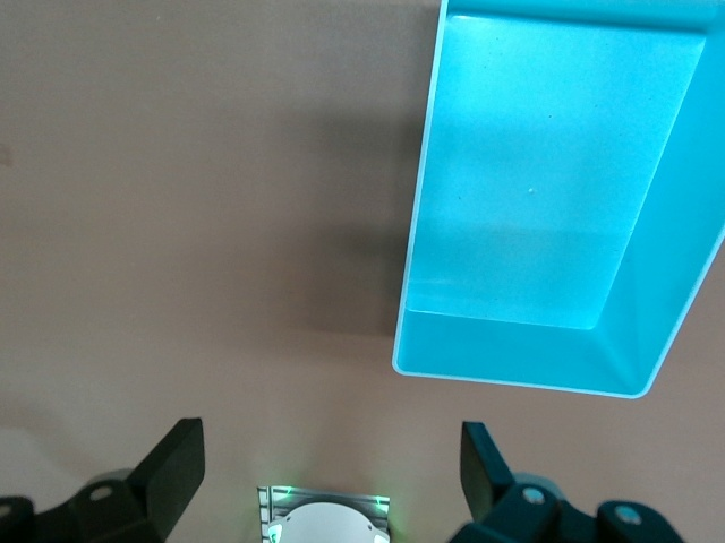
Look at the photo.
To grab the box located at (545, 194), do I steer left or right?
a) right
b) left
Answer: a)
Using the camera on my hand, how far up or down is the box located at (545, 194) from where I point?
a) up by 10.6 cm
b) down by 10.6 cm
Answer: a)
